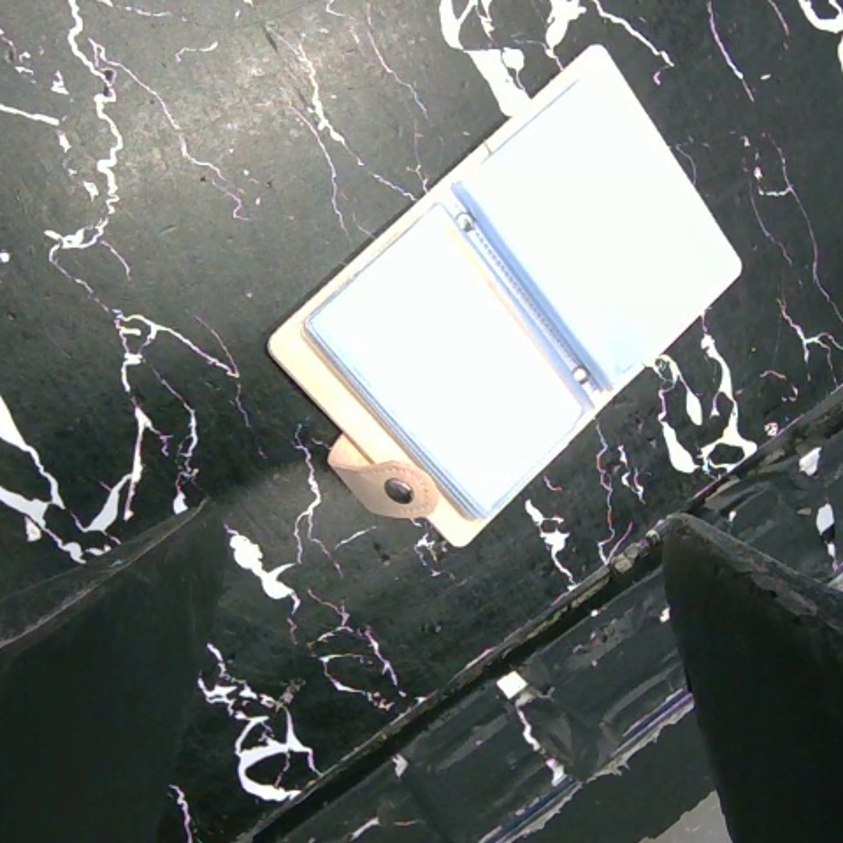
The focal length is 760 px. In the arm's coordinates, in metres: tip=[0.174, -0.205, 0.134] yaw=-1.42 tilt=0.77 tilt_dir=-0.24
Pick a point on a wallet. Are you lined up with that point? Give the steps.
Wallet: pixel (548, 267)
Where the gripper would land if lowered vertically: (319, 421)
Error right in the picture ~ 0.081 m
Error up in the picture ~ 0.052 m
Picture right, in the arm's axes = (cos(yaw), sin(yaw)) = (cos(-1.42), sin(-1.42)) = (0.150, -0.989)
Picture up, in the arm's axes = (-sin(yaw), cos(yaw)) = (0.989, 0.150)
Move = error right * picture right + error up * picture up = 0.081 * (0.150, -0.989) + 0.052 * (0.989, 0.150) = (0.064, -0.072) m
Goal = tip + move = (0.174, -0.205) + (0.064, -0.072) = (0.238, -0.277) m
Distance to move = sqrt(0.064**2 + (-0.072)**2) = 0.096 m
Lined up (within 0.02 m)? 0.096 >= 0.02, so no
